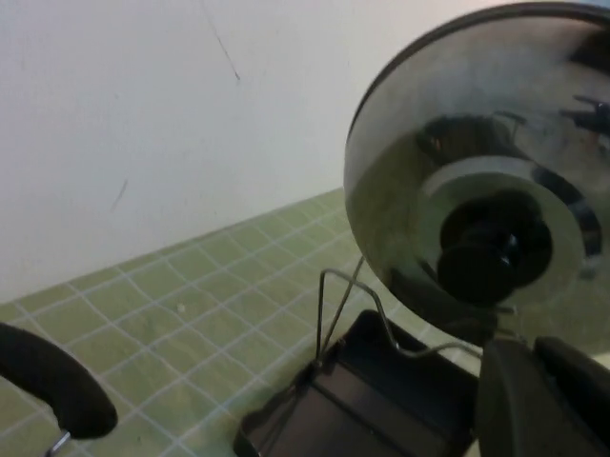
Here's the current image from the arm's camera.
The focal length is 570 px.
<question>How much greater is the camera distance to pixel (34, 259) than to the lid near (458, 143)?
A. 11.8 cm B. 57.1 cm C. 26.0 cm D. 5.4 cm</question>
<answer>C</answer>
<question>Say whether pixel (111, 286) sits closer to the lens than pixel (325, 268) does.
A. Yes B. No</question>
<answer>A</answer>
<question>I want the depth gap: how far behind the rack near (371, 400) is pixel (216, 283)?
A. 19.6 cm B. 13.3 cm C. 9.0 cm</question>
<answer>C</answer>
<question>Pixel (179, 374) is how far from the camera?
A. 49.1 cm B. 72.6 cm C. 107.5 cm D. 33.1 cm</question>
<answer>A</answer>
